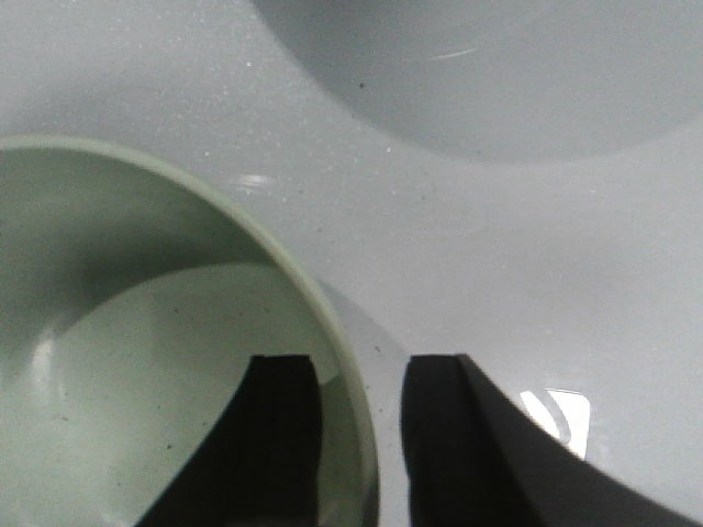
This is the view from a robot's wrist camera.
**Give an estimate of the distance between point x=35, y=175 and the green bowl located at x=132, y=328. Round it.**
5 centimeters

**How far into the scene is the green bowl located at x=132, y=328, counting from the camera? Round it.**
16 centimeters

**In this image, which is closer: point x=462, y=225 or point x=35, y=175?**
point x=35, y=175

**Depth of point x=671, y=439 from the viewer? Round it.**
15 centimeters

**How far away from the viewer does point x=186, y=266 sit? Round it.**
16 centimeters

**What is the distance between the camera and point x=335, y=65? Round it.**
16 centimeters

